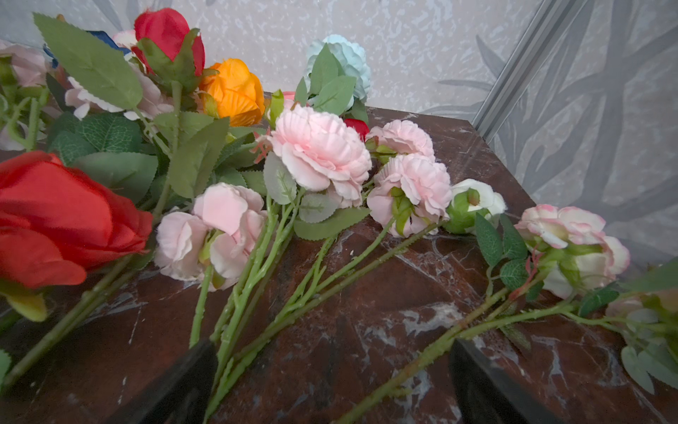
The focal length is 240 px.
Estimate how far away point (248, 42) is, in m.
0.36
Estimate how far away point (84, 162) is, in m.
0.16
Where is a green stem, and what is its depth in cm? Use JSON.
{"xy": [210, 268], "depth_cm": 15.1}
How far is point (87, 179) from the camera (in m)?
0.12
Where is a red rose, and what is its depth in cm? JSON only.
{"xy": [69, 225], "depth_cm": 10.9}
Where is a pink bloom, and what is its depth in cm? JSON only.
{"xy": [410, 172], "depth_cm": 20.5}
